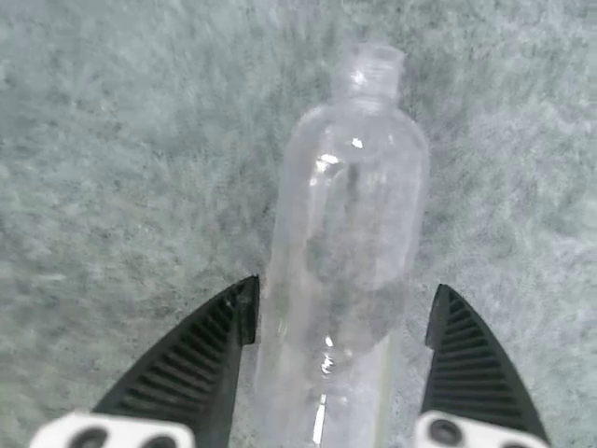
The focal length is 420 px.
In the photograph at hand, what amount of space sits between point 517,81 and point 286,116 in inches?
3.52

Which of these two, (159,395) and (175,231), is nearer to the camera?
(159,395)

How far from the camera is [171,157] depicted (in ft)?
0.44

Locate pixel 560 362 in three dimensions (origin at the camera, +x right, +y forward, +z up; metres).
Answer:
(0.109, 0.182, -0.059)

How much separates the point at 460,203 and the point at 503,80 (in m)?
0.05

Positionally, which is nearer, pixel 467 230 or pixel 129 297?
pixel 129 297

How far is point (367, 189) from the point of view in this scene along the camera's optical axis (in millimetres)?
149

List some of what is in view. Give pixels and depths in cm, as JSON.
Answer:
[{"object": "capless bottle", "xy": [349, 205], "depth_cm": 14.8}]

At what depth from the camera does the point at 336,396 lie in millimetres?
157

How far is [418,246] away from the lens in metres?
0.16

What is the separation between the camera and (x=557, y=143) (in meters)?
0.17

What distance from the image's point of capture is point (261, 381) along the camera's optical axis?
15.3cm

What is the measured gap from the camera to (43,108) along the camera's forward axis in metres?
0.12

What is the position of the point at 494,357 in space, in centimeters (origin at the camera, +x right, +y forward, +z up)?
(4.3, 9.6, -3.0)

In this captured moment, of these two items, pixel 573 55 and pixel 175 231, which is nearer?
pixel 175 231

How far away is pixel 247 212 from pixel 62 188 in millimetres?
56

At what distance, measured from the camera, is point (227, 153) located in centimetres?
13.8

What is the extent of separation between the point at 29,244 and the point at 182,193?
0.05 m
